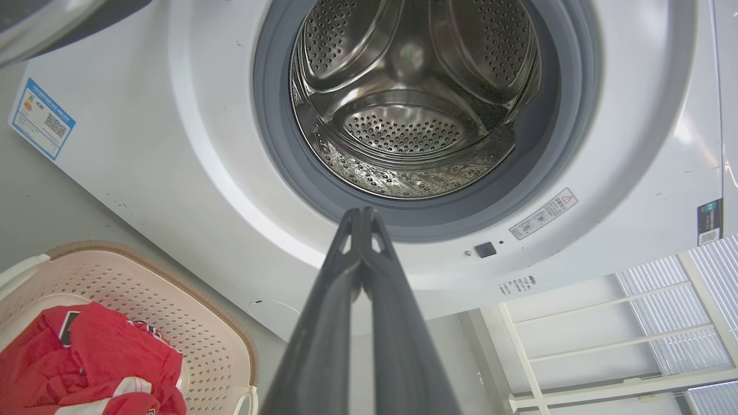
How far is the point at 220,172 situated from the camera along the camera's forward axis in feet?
1.201

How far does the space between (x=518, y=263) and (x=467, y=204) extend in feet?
0.340

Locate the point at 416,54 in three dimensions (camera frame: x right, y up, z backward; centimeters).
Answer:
(10.7, 31.3, -60.4)

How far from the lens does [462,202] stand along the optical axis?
1.268 ft

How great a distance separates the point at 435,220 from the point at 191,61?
34.1 cm

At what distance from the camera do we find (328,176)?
430 mm

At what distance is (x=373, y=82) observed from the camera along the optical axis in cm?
65.2

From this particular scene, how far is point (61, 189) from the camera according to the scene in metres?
0.411

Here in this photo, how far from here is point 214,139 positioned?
34.6 cm

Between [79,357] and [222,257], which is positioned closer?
[79,357]

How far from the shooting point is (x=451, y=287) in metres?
0.409

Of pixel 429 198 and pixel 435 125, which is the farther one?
pixel 435 125

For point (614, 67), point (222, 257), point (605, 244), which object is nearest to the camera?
point (614, 67)

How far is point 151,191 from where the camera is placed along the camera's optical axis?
1.289ft

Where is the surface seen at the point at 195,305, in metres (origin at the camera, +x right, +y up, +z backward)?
(-0.234, -0.144, -0.383)

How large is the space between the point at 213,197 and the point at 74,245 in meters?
0.148

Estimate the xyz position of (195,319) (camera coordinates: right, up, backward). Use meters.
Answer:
(-0.242, -0.169, -0.396)

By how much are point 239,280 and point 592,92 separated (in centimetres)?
54.2

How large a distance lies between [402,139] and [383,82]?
0.495 feet

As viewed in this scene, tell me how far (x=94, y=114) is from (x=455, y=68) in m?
0.623

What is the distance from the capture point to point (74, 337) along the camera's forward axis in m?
0.310

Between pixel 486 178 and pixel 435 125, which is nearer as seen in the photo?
pixel 486 178

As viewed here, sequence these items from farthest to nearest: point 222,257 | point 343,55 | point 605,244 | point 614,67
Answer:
point 343,55 > point 222,257 > point 605,244 > point 614,67
